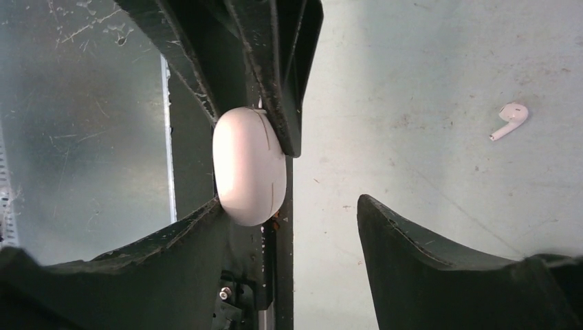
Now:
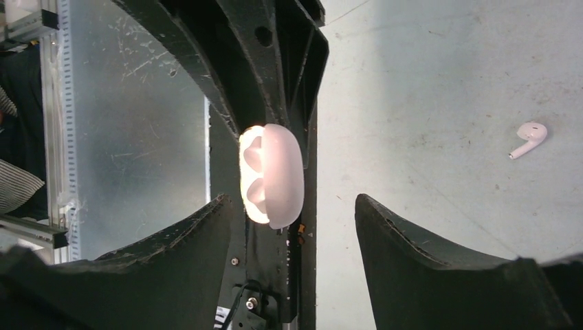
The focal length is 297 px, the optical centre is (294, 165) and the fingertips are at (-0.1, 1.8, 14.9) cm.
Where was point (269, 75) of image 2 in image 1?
[261, 41]
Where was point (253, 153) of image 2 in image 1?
[235, 140]
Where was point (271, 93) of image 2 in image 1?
[262, 65]
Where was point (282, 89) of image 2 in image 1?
[277, 59]
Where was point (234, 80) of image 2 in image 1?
[205, 49]
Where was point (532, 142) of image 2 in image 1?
[513, 123]
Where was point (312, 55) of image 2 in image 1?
[305, 19]
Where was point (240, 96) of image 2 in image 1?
[215, 70]
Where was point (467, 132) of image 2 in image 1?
[450, 112]
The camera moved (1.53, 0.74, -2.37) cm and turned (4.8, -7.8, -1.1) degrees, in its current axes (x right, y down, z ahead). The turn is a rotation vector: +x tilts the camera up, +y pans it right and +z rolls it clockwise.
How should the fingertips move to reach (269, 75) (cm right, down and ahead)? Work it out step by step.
Match in image 1: (261, 41)
Lens distortion: small
Without the rotation = (261, 41) rotated by (-4.8, 7.8, 1.1) degrees = (304, 70)
Shift in x = 304 - 269 = 35 px
Pixels from centre = 304 - 294 = 10 px
Depth = (focal length * move right - pixels from centre * move ahead) / shift = (297 * 1.53 - 10 * (-2.37)) / 35 = (454.41 - (-23.7)) / 35 = 478.11 / 35 = 13.7 cm
Right of the camera = (x - centre x) * depth / focal length = (269 - 294) * 13.7 / 297 = -1.2 cm
Down from the camera = (y - centre y) * depth / focal length = (75 - 165) * 13.7 / 297 = -4.2 cm
Offset = (right, down, depth) - fingertips = (-1.2, -4.2, 13.7) - (-0.1, 1.8, 14.9) = (-1.1, -6.0, -1.2) cm
Would the fingertips close on that exact spot? no
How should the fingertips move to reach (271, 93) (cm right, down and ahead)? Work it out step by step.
Match in image 1: (262, 65)
Lens distortion: small
Without the rotation = (262, 65) rotated by (-4.8, 7.8, 1.1) degrees = (304, 92)
Shift in x = 304 - 271 = 33 px
Pixels from centre = 304 - 294 = 10 px
Depth = (focal length * move right - pixels from centre * move ahead) / shift = (297 * 1.53 - 10 * (-2.37)) / 33 = (454.41 - (-23.7)) / 33 = 478.11 / 33 = 14.5 cm
Right of the camera = (x - centre x) * depth / focal length = (271 - 294) * 14.5 / 297 = -1.1 cm
Down from the camera = (y - centre y) * depth / focal length = (93 - 165) * 14.5 / 297 = -3.5 cm
Offset = (right, down, depth) - fingertips = (-1.1, -3.5, 14.5) - (-0.1, 1.8, 14.9) = (-1.0, -5.3, -0.4) cm
Would the fingertips close on that exact spot? no
